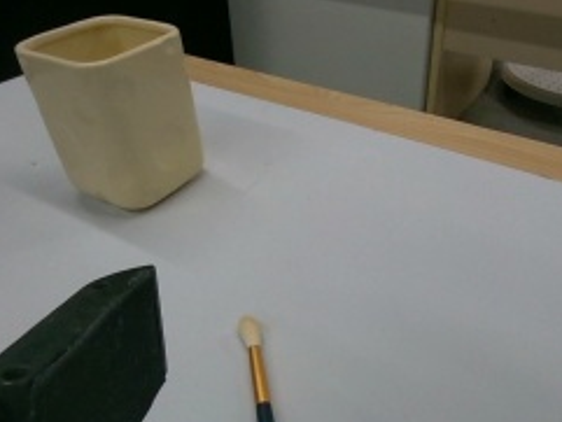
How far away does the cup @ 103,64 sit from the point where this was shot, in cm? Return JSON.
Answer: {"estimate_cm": 29}
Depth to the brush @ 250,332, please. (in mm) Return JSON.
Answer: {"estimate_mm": 267}
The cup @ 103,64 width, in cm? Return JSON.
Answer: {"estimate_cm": 10}
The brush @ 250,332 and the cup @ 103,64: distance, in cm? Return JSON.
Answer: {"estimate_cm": 18}
